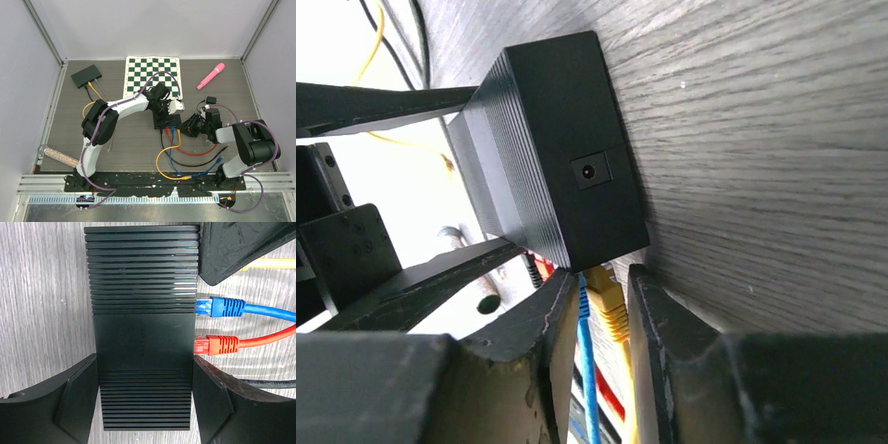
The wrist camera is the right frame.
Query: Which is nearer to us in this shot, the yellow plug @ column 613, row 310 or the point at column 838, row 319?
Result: The nearer to the camera, of the yellow plug @ column 613, row 310 and the point at column 838, row 319, is the point at column 838, row 319.
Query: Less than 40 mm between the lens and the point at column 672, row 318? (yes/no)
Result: No.
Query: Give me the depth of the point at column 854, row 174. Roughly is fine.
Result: The point at column 854, row 174 sits 6 cm from the camera.
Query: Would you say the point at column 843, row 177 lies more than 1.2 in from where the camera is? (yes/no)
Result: Yes.
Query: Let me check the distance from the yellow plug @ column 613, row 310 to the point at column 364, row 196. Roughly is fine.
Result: As the crow flies, the yellow plug @ column 613, row 310 to the point at column 364, row 196 is 73 cm.
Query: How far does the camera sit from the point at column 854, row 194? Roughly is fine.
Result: The camera sees the point at column 854, row 194 at a depth of 7 cm.
